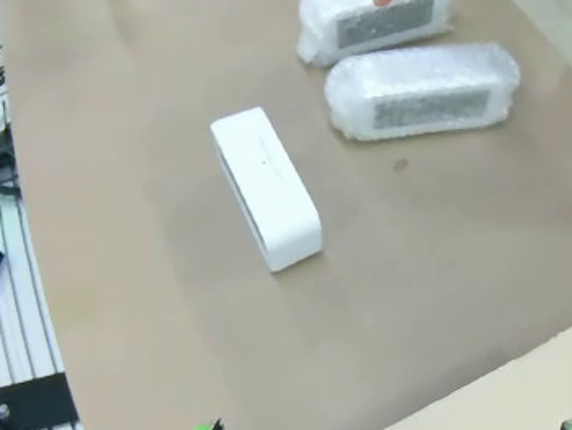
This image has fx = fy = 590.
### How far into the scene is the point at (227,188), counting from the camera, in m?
Maybe 0.557 meters.

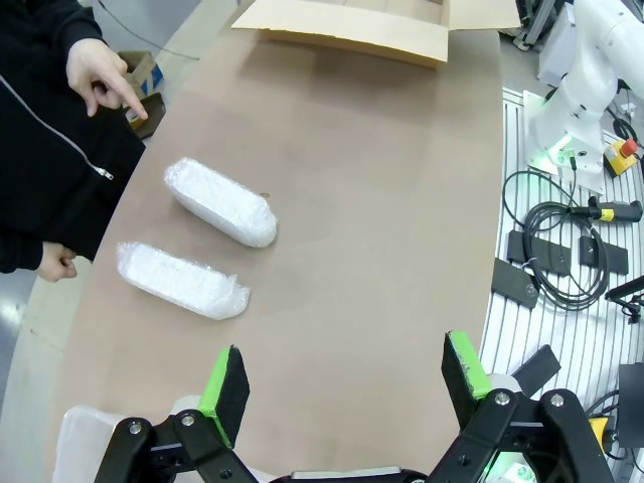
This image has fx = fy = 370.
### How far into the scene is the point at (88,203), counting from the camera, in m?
Maybe 0.603 meters.

